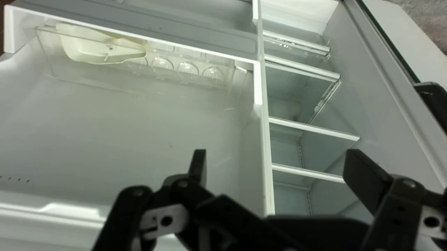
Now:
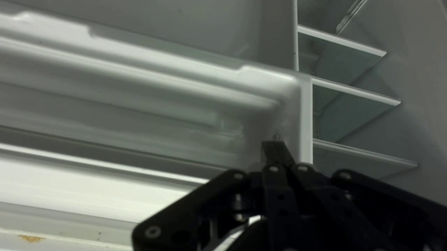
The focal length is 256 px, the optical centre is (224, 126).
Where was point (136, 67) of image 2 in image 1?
hidden
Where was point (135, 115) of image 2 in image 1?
out of view
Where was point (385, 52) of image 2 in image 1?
[358, 137]
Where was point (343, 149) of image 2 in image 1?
hidden
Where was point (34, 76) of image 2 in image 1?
[47, 233]
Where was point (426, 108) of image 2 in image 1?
hidden
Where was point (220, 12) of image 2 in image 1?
[205, 142]
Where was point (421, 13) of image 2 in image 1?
[382, 106]
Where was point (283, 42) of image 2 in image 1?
[256, 181]
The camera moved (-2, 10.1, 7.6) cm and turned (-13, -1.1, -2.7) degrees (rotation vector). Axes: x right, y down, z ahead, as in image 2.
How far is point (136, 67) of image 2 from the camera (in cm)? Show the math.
Same point in image 1: hidden, so can't triangulate
Depth by eye ≈ 24.4 cm
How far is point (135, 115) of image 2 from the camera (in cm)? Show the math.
Same point in image 1: out of view, so can't triangulate
Depth by eye ≈ 28.1 cm
